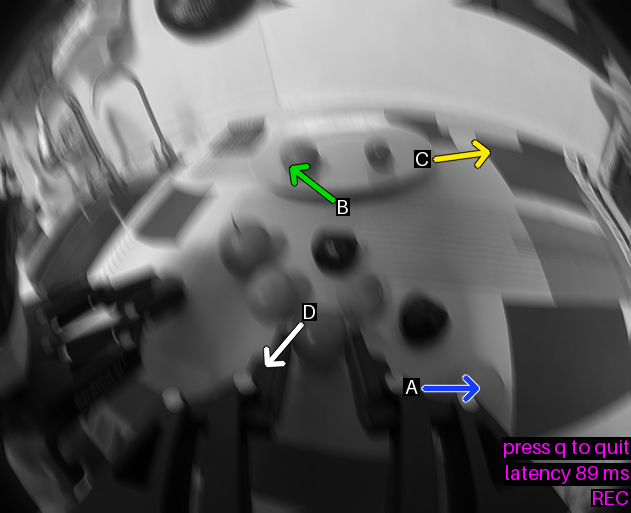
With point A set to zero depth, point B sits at 5.7 in.
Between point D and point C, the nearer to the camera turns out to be point D.
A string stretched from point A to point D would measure 3.6 in.
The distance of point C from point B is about 11.0 in.
